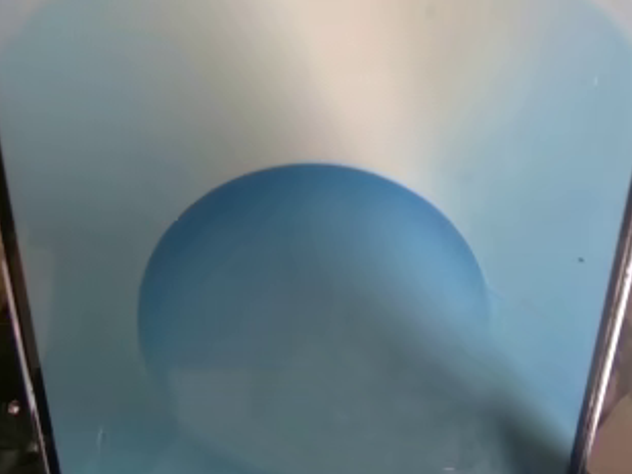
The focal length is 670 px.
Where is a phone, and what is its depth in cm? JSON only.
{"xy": [320, 88], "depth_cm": 6.4}
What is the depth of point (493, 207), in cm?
6.9
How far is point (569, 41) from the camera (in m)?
0.06
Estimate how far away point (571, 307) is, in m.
0.07
